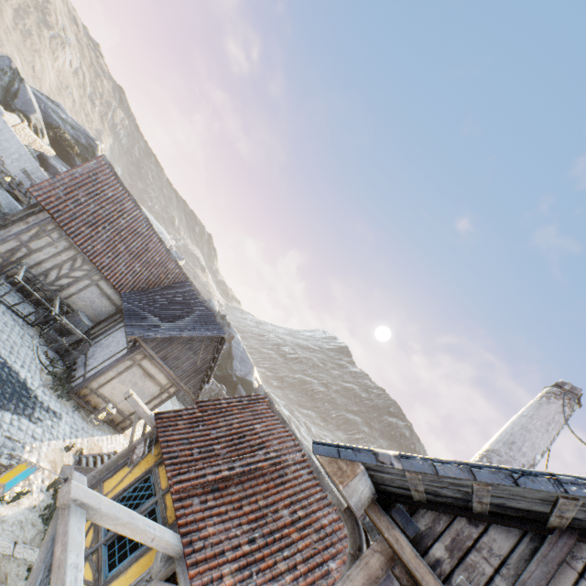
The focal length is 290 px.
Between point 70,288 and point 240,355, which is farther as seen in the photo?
point 240,355

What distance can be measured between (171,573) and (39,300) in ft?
39.3

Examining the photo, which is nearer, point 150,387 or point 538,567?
point 538,567

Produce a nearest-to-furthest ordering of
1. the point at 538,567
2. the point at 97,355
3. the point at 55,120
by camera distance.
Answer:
the point at 538,567 < the point at 97,355 < the point at 55,120

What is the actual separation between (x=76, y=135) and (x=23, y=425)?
1211 inches

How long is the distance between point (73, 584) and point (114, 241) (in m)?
13.9

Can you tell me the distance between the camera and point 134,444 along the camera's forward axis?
8188mm

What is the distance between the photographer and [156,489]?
7090mm

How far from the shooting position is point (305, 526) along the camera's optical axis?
22.0ft

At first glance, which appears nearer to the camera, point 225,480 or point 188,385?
point 225,480

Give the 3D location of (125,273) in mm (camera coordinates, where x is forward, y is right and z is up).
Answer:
(14641, -8350, 984)

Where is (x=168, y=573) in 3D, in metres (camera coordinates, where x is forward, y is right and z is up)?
(5.56, -2.37, -5.32)

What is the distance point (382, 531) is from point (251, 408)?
7947mm

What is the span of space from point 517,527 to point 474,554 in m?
0.38

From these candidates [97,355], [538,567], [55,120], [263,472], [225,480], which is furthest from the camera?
[55,120]

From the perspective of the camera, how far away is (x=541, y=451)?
6789 mm

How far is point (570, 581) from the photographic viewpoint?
1963 millimetres

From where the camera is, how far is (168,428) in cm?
815

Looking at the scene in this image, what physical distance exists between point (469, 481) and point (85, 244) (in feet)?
50.7

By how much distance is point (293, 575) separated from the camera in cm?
573

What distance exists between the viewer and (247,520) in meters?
6.52

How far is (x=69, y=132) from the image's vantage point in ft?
90.4

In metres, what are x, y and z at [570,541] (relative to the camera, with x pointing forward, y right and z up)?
(2.07, 1.96, -1.76)
